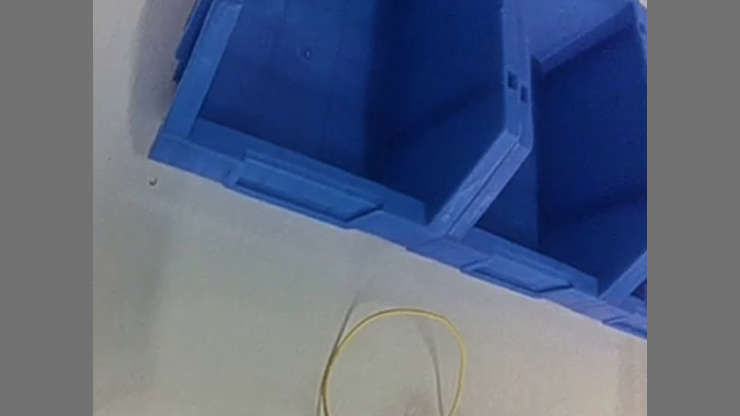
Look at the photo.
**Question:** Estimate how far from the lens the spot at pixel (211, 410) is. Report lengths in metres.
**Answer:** approximately 0.265 metres

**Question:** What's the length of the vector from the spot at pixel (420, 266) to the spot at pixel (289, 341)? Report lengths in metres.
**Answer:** approximately 0.102 metres

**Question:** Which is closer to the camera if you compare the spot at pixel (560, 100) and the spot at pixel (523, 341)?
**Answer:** the spot at pixel (523, 341)

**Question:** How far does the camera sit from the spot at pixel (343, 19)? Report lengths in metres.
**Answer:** approximately 0.378 metres

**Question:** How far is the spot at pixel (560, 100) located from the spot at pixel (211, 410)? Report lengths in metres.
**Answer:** approximately 0.361 metres

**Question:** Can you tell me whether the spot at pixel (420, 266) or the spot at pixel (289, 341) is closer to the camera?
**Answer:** the spot at pixel (289, 341)

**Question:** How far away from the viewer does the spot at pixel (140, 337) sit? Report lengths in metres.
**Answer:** approximately 0.256 metres

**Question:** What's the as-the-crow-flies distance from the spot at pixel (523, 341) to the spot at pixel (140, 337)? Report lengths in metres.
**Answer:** approximately 0.262 metres

